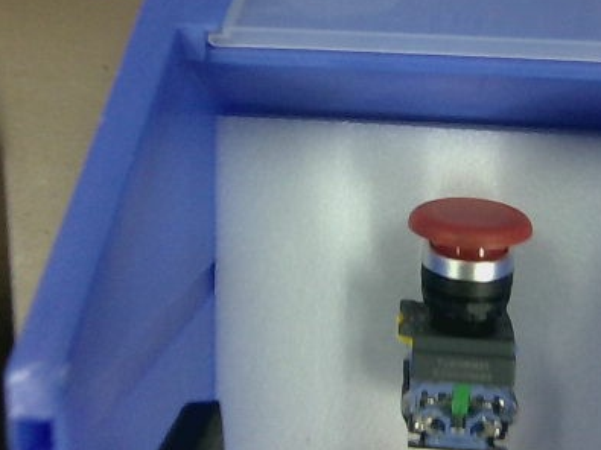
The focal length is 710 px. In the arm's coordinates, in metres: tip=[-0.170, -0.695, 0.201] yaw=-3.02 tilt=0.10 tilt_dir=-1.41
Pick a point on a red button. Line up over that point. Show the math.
Red button: at (467, 315)
Spot straight below the gripper: (423, 352)
Offset right in the image ≈ 0.014 m
Offset up in the image ≈ 0.010 m
Image right, in the arm's axes = (cos(yaw), sin(yaw)) = (cos(-3.02), sin(-3.02)) = (-0.993, -0.121)
Image up, in the arm's axes = (-sin(yaw), cos(yaw)) = (0.121, -0.993)
Move = offset right · image right + offset up · image up = 0.014 · (-0.993, -0.121) + 0.010 · (0.121, -0.993) = (-0.013, -0.012) m
Target = tip + move = (-0.170, -0.695) + (-0.013, -0.012) = (-0.183, -0.707) m
Distance to move = √((-0.013)² + (-0.012)²) = 0.018 m
Lined up to begin with (within 0.02 m)? 0.018 < 0.02, so yes
